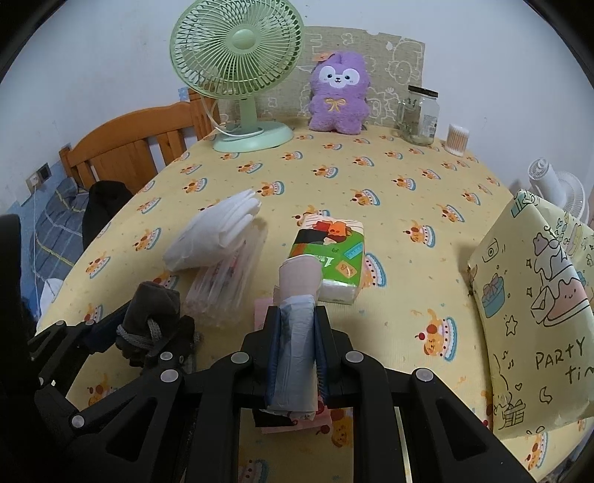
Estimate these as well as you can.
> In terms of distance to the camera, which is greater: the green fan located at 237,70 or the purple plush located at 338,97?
the purple plush
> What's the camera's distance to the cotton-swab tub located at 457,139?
14.9 in
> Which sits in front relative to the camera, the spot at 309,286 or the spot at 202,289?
the spot at 309,286
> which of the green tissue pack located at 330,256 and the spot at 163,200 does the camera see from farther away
the spot at 163,200
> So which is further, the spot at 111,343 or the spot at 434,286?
the spot at 434,286
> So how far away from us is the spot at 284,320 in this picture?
4.4 in
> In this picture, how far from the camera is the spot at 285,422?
4.0 in
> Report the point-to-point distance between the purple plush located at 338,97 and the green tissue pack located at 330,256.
16.3 in
